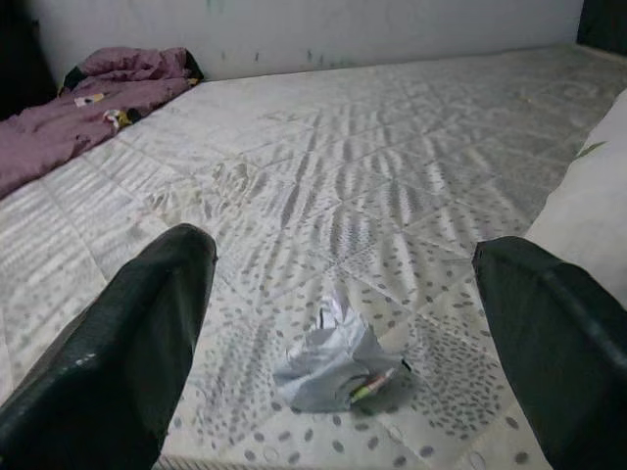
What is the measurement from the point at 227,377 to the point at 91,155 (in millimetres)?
755

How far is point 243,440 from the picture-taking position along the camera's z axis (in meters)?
0.27

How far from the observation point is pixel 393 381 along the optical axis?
0.950 ft

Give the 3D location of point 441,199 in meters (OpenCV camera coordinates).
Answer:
(0.167, -0.043, 0.520)

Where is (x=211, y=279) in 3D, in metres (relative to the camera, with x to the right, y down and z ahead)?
(-0.026, 0.012, 0.101)

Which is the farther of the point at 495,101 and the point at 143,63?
the point at 143,63

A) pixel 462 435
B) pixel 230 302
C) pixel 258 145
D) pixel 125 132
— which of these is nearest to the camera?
pixel 462 435

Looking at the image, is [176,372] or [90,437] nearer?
[90,437]

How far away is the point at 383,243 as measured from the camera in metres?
0.45

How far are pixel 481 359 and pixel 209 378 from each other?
0.684 feet

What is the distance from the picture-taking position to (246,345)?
13.37 inches

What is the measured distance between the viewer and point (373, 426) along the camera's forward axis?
0.26 m

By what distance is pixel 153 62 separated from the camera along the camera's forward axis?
1.36 metres

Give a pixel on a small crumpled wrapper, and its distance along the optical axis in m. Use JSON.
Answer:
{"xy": [335, 368], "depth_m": 0.261}

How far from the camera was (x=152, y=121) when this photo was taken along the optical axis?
41.57 inches

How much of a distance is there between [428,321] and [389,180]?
0.29 m

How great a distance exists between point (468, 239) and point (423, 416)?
8.92 inches

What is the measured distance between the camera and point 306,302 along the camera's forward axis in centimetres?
37.8
